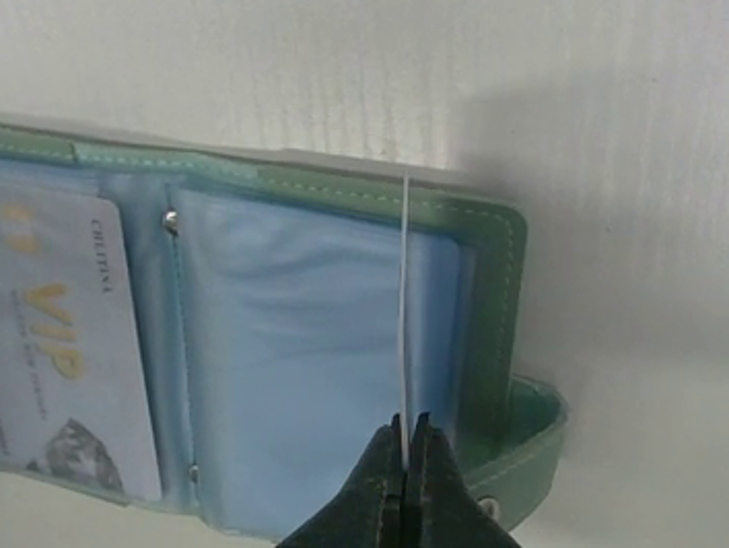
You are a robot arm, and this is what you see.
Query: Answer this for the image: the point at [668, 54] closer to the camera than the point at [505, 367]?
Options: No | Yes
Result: Yes
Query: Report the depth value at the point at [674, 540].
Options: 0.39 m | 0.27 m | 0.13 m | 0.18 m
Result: 0.18 m
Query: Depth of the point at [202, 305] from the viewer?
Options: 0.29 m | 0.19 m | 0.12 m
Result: 0.19 m
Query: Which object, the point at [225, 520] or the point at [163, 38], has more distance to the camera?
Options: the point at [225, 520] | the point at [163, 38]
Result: the point at [225, 520]
